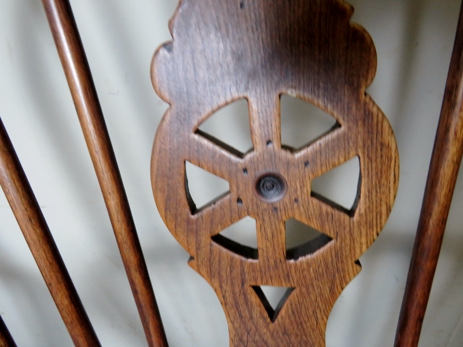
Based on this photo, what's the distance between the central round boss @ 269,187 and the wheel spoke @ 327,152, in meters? Straight line: 0.028 m.
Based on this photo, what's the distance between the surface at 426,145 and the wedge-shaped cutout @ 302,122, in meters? Straight line: 0.068 m.
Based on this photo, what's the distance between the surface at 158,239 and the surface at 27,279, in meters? Straight line: 0.101 m.
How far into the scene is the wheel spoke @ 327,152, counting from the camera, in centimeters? It's roughly 21.0 cm from the lens.
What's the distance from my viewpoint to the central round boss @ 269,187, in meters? Approximately 0.219 m.
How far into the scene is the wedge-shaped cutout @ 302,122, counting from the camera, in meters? The wedge-shaped cutout @ 302,122 sits about 0.283 m away.
